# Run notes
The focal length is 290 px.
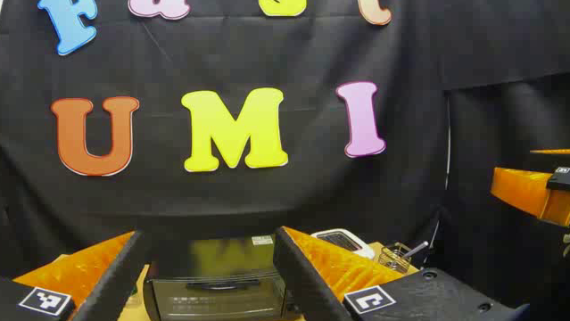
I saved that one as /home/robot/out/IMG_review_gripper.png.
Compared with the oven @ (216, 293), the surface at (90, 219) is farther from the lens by 11.2in.
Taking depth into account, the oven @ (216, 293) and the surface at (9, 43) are 43.0in apart.
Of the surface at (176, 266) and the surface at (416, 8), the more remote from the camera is the surface at (416, 8).
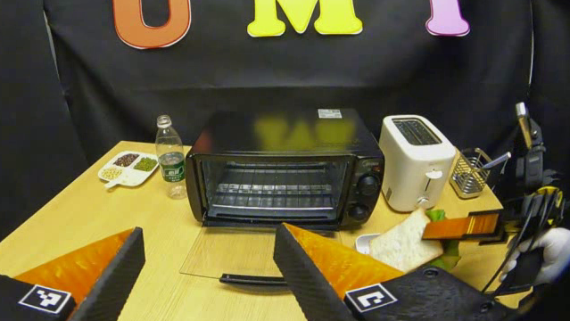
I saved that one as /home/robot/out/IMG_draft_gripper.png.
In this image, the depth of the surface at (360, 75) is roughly 30.3in.
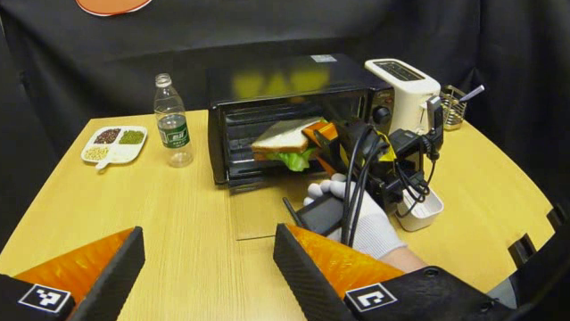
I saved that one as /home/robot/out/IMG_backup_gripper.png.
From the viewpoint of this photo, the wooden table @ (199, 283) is 13.8in away.
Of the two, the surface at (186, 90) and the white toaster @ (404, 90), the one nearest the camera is the white toaster @ (404, 90).
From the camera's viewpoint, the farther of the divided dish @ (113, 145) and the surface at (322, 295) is the divided dish @ (113, 145).
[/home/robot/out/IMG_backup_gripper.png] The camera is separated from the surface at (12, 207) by 22.6in.
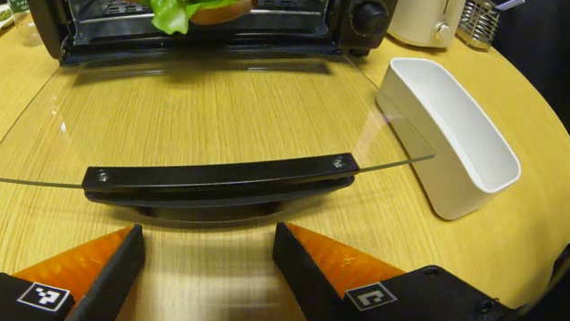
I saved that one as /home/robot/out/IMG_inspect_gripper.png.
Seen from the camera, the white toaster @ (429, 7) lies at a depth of 10.5in.
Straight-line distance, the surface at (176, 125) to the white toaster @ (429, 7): 12.8in.
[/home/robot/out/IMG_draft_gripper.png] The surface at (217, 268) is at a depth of 17.4in.
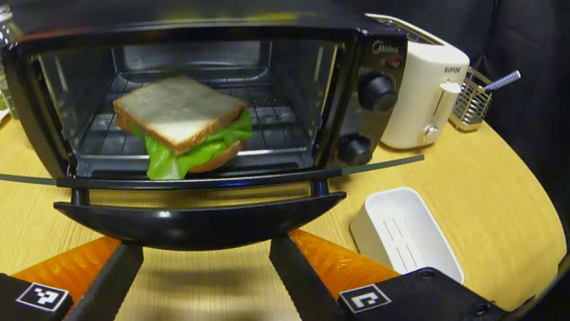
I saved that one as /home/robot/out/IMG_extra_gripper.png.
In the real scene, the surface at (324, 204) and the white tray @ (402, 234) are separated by 6.8in, point to point.
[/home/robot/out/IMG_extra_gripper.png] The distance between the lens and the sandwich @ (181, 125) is 8.6in.
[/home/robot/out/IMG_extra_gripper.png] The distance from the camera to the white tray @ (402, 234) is 10.1in.
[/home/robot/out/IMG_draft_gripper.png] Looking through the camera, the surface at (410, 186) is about 20.1in away.
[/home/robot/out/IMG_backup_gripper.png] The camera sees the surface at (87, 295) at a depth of 2.9in.
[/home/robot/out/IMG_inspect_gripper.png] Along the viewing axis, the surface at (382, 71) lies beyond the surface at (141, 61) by 2.0in.
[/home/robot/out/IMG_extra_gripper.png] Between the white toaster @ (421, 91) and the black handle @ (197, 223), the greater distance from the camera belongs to the white toaster.
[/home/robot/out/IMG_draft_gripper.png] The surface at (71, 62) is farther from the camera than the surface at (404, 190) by 7.3in.
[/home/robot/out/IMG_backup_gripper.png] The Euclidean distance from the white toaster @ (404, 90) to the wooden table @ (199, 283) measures 20.9in.
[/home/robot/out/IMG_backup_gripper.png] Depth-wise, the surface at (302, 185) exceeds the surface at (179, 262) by 5.9in.
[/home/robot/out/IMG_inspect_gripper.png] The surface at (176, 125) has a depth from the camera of 7.3in.
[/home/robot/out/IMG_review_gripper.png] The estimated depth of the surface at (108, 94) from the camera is 29.3in.
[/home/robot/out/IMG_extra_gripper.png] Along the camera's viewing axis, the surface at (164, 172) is 8.5in out.
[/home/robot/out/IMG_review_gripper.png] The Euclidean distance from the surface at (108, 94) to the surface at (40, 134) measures 11.4in.
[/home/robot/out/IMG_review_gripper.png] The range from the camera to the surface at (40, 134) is 26.2in.
